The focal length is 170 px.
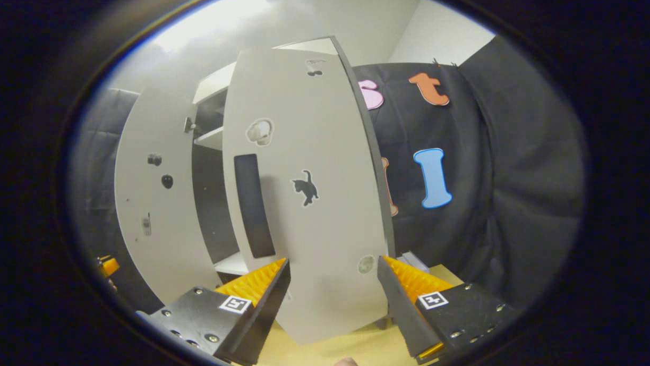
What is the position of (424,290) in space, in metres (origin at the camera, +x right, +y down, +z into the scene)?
(0.061, 0.075, 0.072)

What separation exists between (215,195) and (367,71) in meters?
1.046

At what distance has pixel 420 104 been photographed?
2.309 feet

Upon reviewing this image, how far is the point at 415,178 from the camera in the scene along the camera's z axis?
718 millimetres

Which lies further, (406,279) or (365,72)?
(365,72)

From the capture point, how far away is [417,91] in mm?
705

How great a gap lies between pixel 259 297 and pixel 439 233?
889 mm

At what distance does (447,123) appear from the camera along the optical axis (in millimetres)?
665

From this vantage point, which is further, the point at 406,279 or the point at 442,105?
the point at 442,105

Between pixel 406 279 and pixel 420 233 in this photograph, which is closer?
pixel 406 279

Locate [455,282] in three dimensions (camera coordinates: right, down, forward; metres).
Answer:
(0.586, 0.503, 0.463)

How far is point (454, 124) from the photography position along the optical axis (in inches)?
25.69

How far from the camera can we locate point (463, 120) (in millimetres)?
632

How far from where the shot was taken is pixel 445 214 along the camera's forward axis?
2.219 ft

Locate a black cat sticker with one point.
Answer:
[306,187]

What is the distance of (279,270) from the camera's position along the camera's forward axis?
0.118 m

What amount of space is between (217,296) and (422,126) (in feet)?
3.054

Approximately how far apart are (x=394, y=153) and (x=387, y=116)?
0.729 ft
